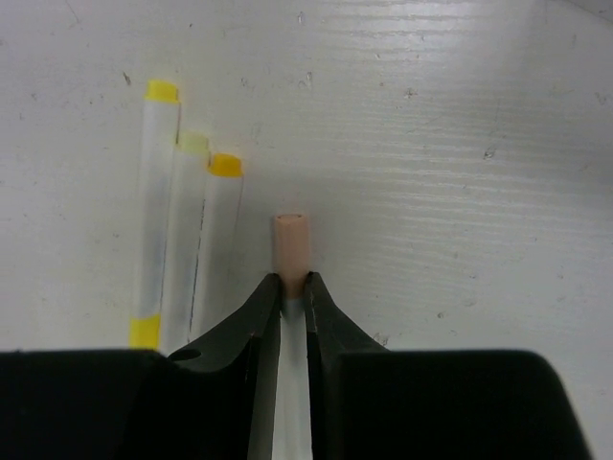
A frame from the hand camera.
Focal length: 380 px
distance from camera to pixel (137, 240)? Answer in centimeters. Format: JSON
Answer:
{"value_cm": 15.8}
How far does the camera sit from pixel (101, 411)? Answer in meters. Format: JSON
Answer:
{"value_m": 0.031}
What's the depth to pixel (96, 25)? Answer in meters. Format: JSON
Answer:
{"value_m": 0.135}
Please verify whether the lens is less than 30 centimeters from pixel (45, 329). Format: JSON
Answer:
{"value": true}
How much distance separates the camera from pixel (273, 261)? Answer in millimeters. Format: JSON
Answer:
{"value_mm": 152}
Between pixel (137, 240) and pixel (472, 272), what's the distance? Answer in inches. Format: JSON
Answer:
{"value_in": 5.3}
